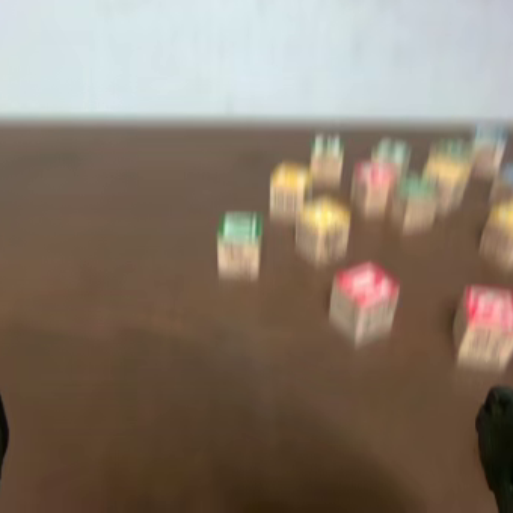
the yellow-faced cube @ 326,218, width
A: 1.6 inches B: 0.8 inches C: 3.1 inches
-> A: 1.6 inches
Can you estimate how far the yellow-faced cube @ 326,218 is from the green block @ 242,225?
A: 2.5 inches B: 4.1 inches
-> A: 2.5 inches
